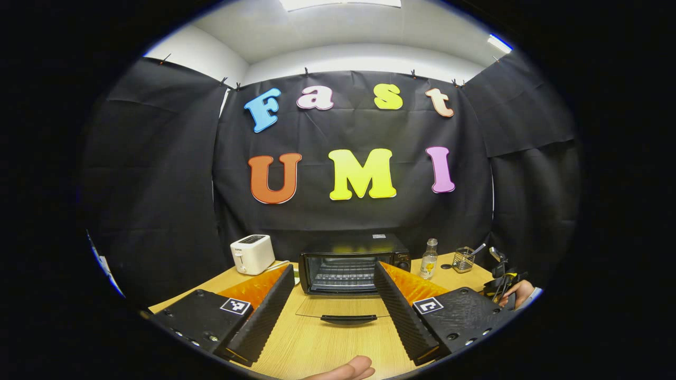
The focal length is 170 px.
depth from camera for the surface at x=205, y=153
(in cm) Round it.
Answer:
75
What distance separates the surface at x=379, y=80 from the camera? (in cm) Round it.
Answer:
86
need distance the surface at x=253, y=121 to the surface at x=330, y=225
(in cm) Round it.
Answer:
86
Now find how far the surface at x=379, y=80 is from the surface at x=381, y=91. (in cm) Round it.
Answer:
12
Find the distance between the surface at x=330, y=225 and the camera. (in cm) Round it.
Answer:
82
How far off is the surface at x=227, y=188 from whoever took this picture? (in cm) Round it.
Answer:
85
